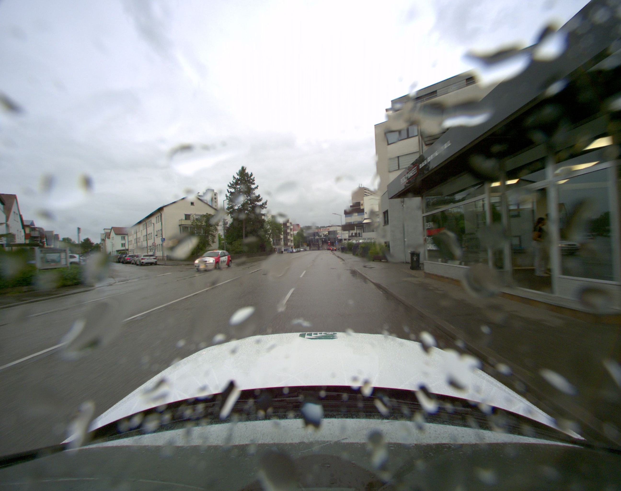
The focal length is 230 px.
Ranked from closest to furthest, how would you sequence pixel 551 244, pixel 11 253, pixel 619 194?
pixel 619 194
pixel 551 244
pixel 11 253

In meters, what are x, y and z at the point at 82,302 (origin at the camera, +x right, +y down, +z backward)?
(-7.57, 1.87, -7.56)

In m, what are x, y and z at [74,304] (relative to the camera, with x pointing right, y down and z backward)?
(-7.50, 1.86, -7.25)

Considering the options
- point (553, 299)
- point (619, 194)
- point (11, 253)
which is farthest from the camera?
point (11, 253)

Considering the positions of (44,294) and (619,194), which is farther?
(44,294)

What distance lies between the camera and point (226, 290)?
26.6 feet

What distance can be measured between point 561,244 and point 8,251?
42.4 metres

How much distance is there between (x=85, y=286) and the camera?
41.7 ft

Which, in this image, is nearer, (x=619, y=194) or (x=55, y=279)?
(x=619, y=194)

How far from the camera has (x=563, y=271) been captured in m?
4.44

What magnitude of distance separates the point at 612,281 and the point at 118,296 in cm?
1241

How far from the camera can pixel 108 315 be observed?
5.54m

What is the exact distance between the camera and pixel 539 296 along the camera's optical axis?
440 cm

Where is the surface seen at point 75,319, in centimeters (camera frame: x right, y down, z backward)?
(-554, 172, -538)

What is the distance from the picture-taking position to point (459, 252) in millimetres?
7481

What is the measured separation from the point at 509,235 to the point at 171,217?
4565 cm

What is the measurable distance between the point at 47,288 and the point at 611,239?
19010 mm

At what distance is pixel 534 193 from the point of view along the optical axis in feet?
27.9

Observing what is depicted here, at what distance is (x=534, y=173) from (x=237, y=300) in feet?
28.4

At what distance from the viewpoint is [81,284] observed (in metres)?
12.5

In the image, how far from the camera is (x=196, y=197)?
43.1 metres

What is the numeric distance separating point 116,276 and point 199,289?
1262 cm

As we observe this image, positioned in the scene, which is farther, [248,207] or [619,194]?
[248,207]
